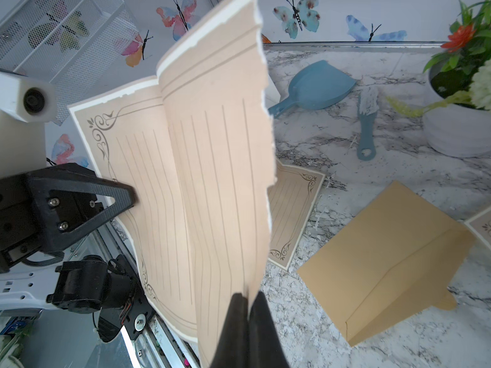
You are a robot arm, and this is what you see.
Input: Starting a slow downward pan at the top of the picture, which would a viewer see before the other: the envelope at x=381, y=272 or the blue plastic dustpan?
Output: the blue plastic dustpan
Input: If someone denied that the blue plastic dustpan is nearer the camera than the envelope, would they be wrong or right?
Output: right
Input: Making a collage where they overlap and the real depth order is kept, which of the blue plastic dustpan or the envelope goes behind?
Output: the blue plastic dustpan
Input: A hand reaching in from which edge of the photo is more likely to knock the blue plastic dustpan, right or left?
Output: right
